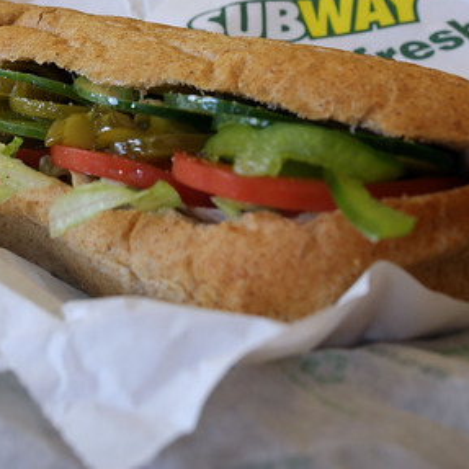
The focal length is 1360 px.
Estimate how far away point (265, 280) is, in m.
0.389
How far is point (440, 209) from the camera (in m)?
0.391
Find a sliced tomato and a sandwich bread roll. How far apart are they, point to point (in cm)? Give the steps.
Sliced tomato: pixel (288, 187), depth ≈ 39.5 cm
Sandwich bread roll: pixel (259, 74), depth ≈ 42.8 cm
Gap across the image ≈ 3.4 cm
Depth gap = 42.8 - 39.5 = 3.3 cm
Distance = √(gap across the image² + depth gap²) = √(3.4² + 3.3²) = 4.7 cm
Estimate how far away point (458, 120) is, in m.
0.400
